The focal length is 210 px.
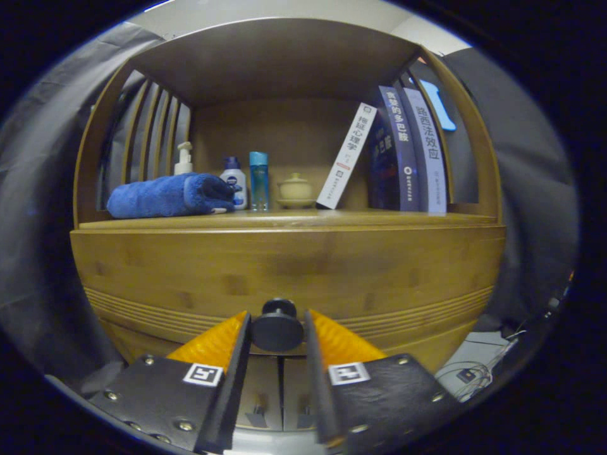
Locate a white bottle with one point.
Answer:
[234, 182]

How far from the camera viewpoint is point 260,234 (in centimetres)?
14.9

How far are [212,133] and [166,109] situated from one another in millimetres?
164

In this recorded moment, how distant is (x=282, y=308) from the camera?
0.463 ft

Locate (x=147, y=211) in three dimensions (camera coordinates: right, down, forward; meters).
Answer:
(-0.188, -0.025, 0.200)

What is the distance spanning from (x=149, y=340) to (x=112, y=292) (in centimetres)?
7.6

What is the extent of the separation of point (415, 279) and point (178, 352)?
0.188 metres

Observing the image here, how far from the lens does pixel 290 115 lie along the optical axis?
48.0cm

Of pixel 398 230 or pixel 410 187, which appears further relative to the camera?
pixel 410 187

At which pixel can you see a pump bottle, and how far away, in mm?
(183,159), 379 mm

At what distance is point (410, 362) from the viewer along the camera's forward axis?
0.061 metres

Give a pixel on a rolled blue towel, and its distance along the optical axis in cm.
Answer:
[169, 196], 20.2 cm

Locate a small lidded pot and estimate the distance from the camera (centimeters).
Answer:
[296, 189], 39.9 centimeters

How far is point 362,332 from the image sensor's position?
162 millimetres

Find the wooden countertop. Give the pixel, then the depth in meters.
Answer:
[353, 219], 0.161 meters

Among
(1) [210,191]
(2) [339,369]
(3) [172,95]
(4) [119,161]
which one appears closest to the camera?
(2) [339,369]

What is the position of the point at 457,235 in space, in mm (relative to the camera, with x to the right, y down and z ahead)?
(152, 7, 161)

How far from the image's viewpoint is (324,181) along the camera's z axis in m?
0.503

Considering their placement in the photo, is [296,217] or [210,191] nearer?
[296,217]

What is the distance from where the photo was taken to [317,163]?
1.633ft

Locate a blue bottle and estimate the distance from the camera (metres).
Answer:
(258, 180), 0.414 metres

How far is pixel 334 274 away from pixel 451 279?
0.425ft

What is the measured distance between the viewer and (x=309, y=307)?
15.7 cm
